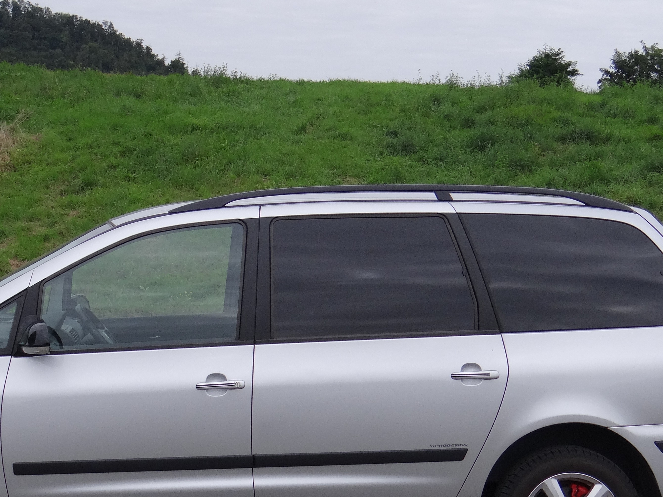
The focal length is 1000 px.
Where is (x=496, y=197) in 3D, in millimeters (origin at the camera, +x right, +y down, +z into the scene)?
(791, -250, 4928)

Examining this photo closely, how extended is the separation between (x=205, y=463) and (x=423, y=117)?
73.0ft

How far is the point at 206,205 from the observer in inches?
186

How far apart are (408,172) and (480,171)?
1.58 m

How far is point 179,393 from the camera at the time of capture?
4.28 metres

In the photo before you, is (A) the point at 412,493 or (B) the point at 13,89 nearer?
(A) the point at 412,493

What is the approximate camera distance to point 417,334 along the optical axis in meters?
4.52

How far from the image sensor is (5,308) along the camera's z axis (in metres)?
4.42

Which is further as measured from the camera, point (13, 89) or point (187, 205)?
point (13, 89)

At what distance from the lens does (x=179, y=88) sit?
27826mm

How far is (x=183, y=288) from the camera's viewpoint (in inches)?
195

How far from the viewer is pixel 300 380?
4.35m

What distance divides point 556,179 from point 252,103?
8.86 metres

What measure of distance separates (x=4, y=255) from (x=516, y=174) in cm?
1135

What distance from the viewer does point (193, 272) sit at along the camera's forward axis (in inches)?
193

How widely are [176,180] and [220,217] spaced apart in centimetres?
1698

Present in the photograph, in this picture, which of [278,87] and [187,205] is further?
[278,87]

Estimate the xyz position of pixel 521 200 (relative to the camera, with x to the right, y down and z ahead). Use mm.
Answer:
(906, -234, 4906)

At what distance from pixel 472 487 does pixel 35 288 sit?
213 cm

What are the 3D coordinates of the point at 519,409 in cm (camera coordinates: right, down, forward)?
(81, 70, 445)

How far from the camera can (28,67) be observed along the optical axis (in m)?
29.4
